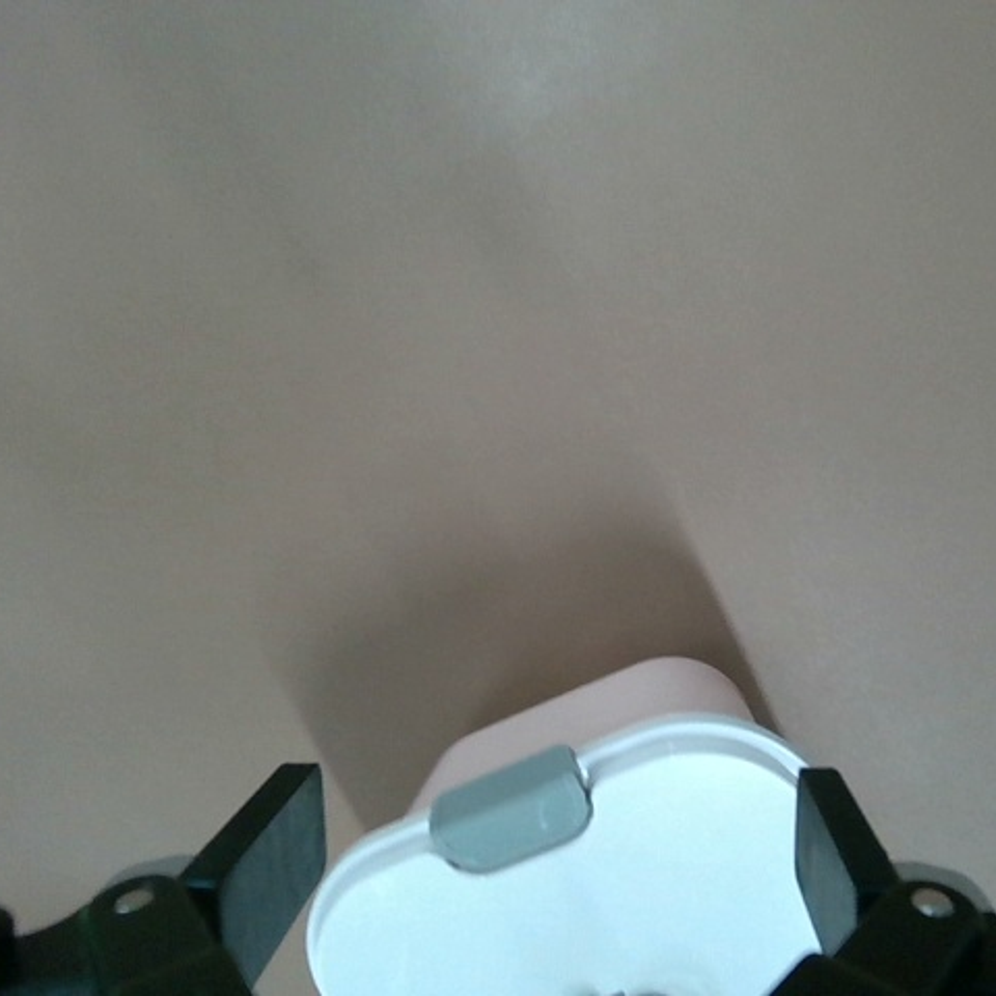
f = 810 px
Question: how should u move the fingers to reach the lid (side, height, depth)
(Unit: cm)
Answer: right: 2.9 centimeters, down: 10.7 centimeters, forward: 15.3 centimeters

